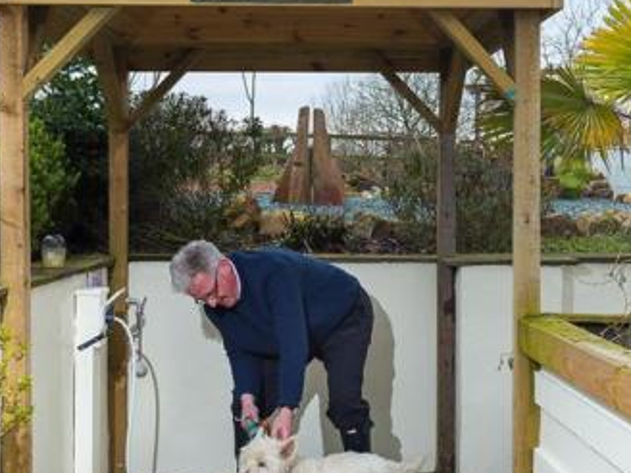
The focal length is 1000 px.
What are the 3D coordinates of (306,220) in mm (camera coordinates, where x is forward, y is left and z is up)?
(6517, 59, 106)

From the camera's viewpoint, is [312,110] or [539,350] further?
[312,110]

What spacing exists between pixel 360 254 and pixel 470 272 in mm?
763

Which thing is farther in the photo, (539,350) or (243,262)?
(243,262)

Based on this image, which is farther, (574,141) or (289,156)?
(289,156)

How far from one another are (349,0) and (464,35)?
0.47 meters

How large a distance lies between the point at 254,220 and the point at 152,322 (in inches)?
47.2

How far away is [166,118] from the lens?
6.39 metres

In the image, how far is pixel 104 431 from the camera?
520 centimetres

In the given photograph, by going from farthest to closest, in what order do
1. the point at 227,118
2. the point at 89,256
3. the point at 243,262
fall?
the point at 227,118 > the point at 89,256 > the point at 243,262

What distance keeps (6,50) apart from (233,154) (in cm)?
316

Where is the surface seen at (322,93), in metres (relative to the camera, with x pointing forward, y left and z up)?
(15.41, -0.10, 2.19)

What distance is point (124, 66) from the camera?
5.39 m

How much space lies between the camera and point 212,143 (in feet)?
21.3

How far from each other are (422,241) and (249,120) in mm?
1445

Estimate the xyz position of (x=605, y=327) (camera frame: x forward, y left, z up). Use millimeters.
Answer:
(3847, -1093, -347)

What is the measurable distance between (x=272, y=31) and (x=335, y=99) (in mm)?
9951

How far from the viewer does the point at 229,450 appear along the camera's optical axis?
5550 millimetres

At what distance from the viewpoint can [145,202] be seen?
6107 millimetres

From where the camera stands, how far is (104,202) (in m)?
5.89

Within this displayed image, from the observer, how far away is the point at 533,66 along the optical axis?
11.9 ft

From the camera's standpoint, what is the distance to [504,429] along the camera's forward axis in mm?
5318

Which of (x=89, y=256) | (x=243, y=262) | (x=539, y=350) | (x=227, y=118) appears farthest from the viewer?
(x=227, y=118)
